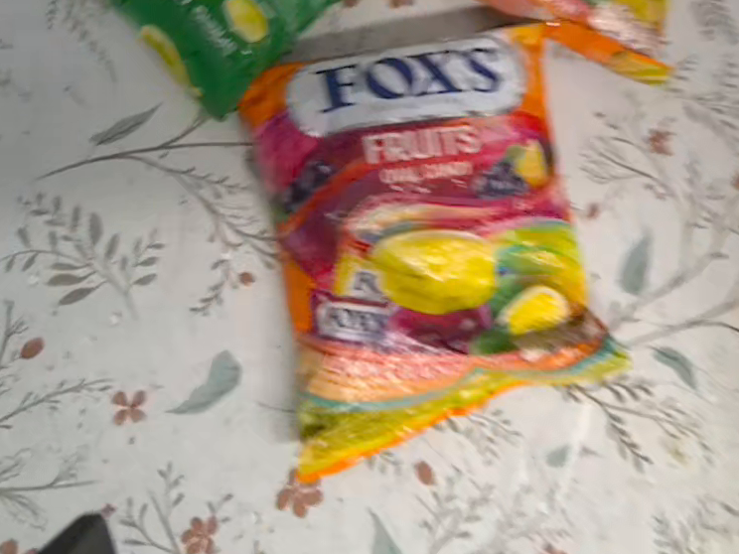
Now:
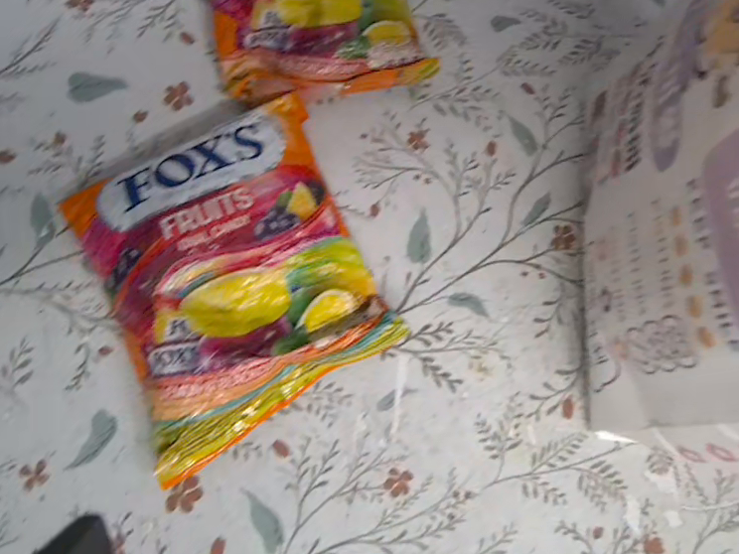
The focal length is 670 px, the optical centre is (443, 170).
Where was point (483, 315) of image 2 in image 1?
[690, 385]
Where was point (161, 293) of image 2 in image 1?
[349, 230]
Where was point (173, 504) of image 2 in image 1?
[284, 502]
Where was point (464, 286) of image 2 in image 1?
[676, 341]
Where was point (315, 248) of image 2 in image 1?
[535, 228]
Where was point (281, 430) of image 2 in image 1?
[429, 450]
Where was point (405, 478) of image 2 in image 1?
out of view
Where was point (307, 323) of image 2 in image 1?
[512, 321]
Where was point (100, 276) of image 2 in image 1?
[270, 183]
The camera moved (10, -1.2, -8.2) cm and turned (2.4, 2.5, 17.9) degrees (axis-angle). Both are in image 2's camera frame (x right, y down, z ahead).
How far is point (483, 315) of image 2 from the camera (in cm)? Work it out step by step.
Same point in image 1: (690, 385)
Lens distortion: small, but non-square pixels can throw off triangulation
Depth by eye ≈ 38.5 cm
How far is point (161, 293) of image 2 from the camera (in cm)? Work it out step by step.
Same point in image 1: (349, 230)
Lens distortion: small, but non-square pixels can throw off triangulation
Depth by eye ≈ 32.1 cm
